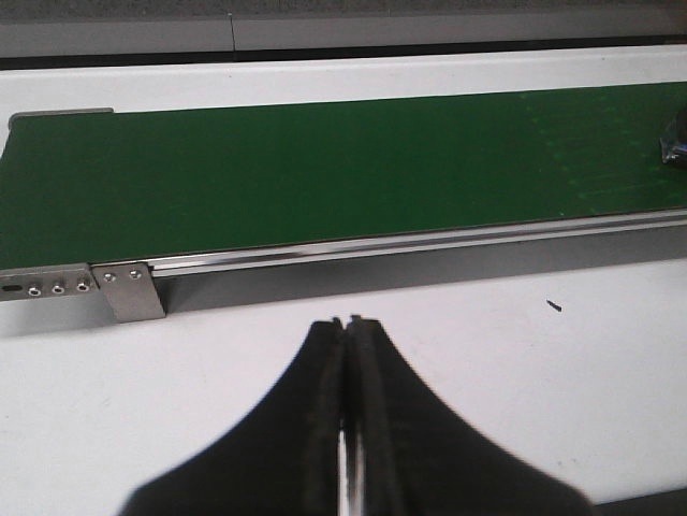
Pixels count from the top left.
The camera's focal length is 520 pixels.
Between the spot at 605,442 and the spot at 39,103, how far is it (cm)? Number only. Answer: 57.4
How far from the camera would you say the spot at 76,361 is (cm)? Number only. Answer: 36.5
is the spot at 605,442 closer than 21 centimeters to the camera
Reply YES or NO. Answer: NO.
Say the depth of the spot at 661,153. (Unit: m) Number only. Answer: 0.432
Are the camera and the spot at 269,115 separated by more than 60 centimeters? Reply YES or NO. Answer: NO.
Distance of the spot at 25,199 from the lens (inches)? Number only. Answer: 14.3
